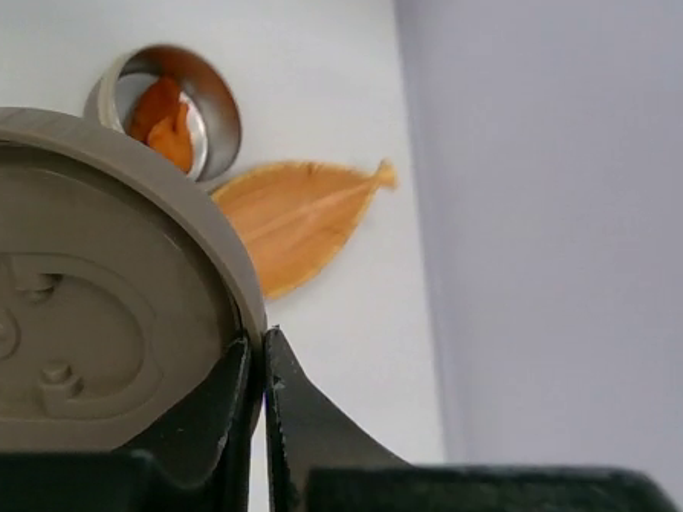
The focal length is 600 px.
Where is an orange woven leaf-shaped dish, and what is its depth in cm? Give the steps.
Location: (294, 213)
Opposite edges: (292, 162), (338, 250)
Span in pixels = sqrt((338 - 292)^2 + (250 - 162)^2) = 99 px
True span ≈ 8.9 cm
Distance from the camera = focal length * true span / span in pixels = 600 * 8.9 / 99 = 53.9 cm
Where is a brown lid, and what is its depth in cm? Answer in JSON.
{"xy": [12, 281], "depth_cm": 14.8}
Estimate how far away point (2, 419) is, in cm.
16.2
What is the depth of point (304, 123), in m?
0.586
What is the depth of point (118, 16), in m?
0.477
